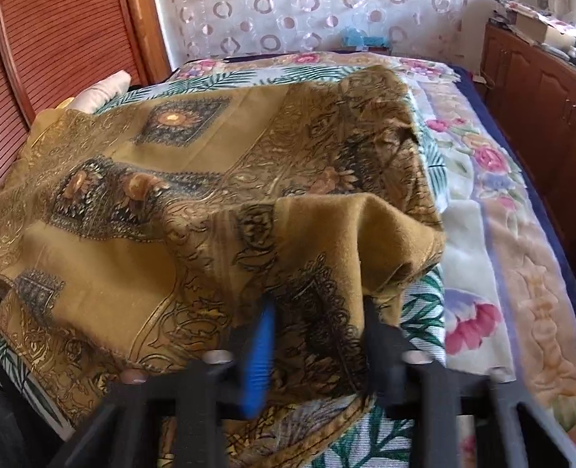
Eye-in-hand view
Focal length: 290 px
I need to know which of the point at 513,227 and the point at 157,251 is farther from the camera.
The point at 513,227.
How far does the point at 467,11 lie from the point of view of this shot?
121.1 centimetres.
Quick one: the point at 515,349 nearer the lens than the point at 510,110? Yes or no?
Yes.
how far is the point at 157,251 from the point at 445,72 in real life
133.8 centimetres.
